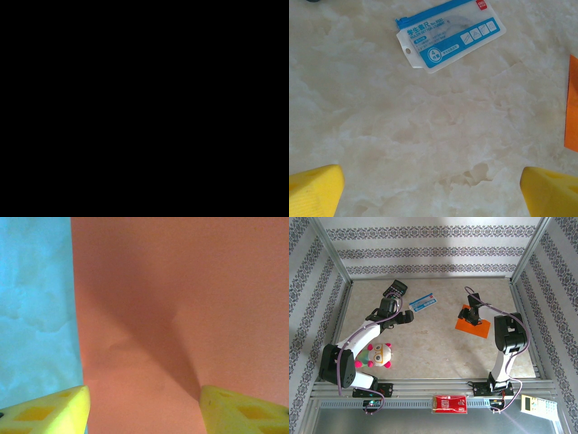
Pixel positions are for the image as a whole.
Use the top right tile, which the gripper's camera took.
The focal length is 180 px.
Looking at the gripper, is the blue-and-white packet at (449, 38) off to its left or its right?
Looks like right.
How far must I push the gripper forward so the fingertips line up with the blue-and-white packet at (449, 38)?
Close to 8.2 inches.
